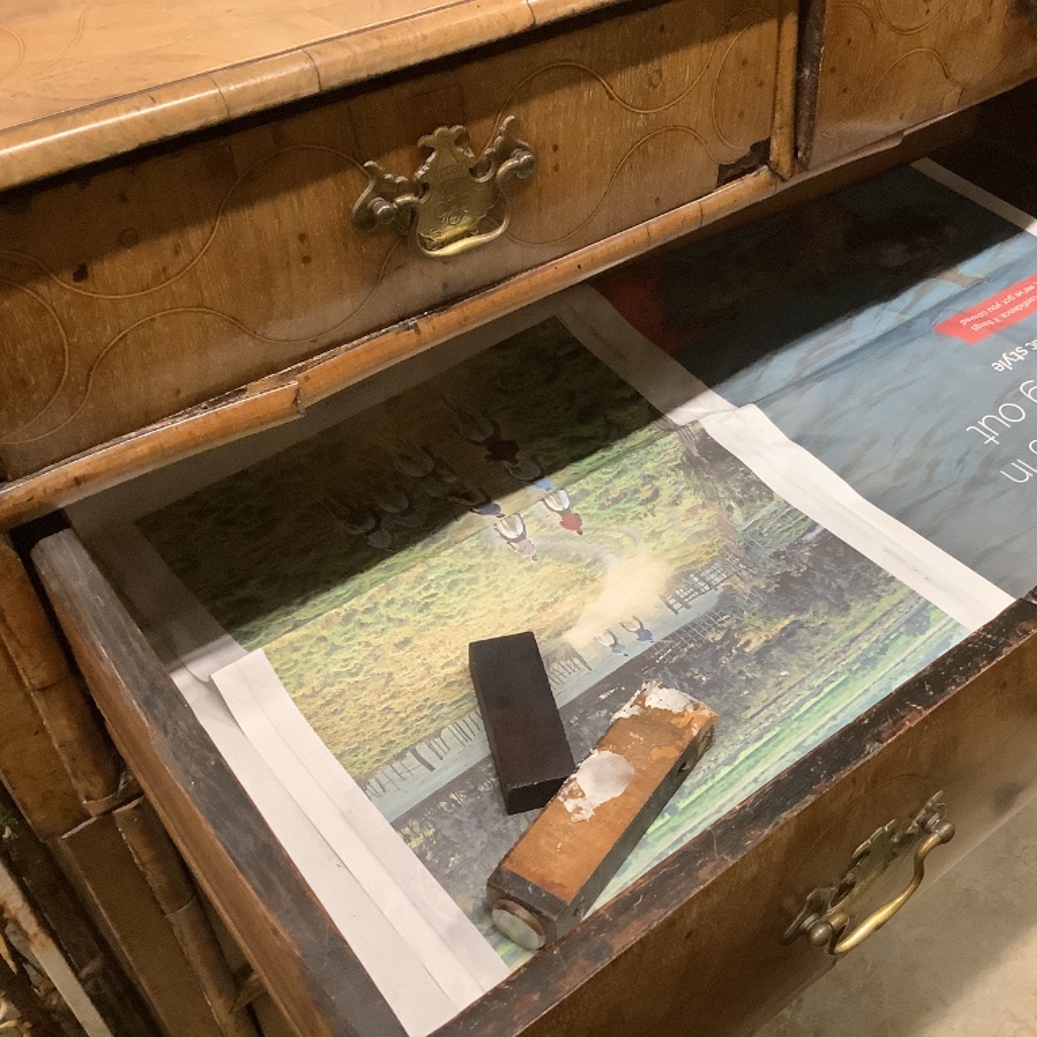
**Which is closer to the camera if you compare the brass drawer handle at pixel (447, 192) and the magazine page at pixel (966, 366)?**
brass drawer handle

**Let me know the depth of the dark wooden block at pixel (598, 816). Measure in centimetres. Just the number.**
89.7

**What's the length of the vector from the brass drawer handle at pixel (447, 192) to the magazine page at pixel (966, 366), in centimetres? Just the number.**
50.3

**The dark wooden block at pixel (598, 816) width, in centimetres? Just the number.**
4.7

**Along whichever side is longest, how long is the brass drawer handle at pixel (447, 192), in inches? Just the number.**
3.6

